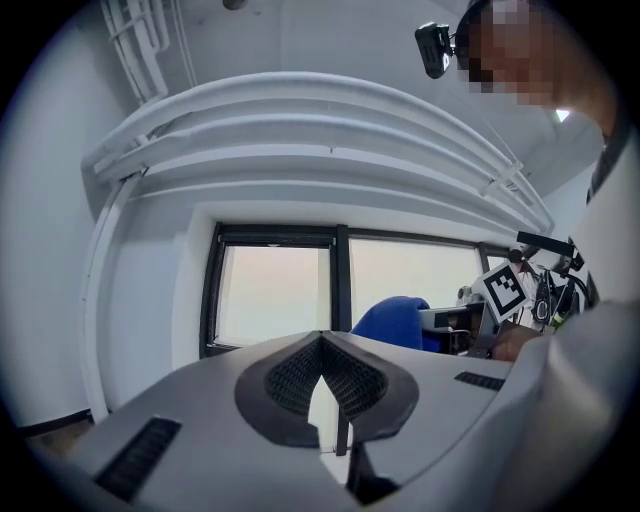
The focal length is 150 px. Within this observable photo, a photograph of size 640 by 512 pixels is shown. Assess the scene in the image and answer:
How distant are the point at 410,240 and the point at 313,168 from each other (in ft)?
3.207

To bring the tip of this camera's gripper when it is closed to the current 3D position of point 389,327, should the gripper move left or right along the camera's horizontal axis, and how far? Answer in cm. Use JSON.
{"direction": "right", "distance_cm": 8.2}

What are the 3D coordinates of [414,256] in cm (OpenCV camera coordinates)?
(82.1, -0.1, 119.7)

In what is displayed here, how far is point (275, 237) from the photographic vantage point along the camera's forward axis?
102.4 centimetres

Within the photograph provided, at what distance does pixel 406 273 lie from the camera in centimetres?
114.2

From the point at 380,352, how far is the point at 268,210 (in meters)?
0.974

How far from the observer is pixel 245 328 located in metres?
0.920

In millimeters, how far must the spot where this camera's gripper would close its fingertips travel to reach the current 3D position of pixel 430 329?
152

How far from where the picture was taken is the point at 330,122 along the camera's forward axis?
1.859 feet

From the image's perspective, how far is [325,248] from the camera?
1.083 m

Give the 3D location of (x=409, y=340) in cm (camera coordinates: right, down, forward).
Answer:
(11.0, 10.4, 15.8)

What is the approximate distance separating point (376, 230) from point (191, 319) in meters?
1.428

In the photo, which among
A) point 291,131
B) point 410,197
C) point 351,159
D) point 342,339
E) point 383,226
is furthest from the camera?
point 383,226

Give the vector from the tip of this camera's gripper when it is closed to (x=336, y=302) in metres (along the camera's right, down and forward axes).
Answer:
(0.095, 0.243, 0.836)

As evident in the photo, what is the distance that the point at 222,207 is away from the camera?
0.841 metres

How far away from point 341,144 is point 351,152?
0.077 meters

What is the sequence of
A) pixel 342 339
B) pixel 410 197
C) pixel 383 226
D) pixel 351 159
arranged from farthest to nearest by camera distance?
pixel 383 226 → pixel 410 197 → pixel 351 159 → pixel 342 339

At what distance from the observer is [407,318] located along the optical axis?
0.560ft

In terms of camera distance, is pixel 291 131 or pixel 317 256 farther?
pixel 317 256

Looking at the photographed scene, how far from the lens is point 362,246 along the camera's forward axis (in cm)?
117.2

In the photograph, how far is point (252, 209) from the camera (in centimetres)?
88.4

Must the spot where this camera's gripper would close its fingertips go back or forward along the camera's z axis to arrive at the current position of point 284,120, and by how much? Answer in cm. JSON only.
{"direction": "forward", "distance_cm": 43.6}

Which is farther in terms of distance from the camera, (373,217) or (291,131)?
(373,217)

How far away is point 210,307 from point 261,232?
64.0 cm

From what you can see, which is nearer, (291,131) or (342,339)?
(342,339)

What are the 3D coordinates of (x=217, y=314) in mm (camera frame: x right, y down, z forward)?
(-717, 404, 895)

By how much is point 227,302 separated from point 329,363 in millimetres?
1127
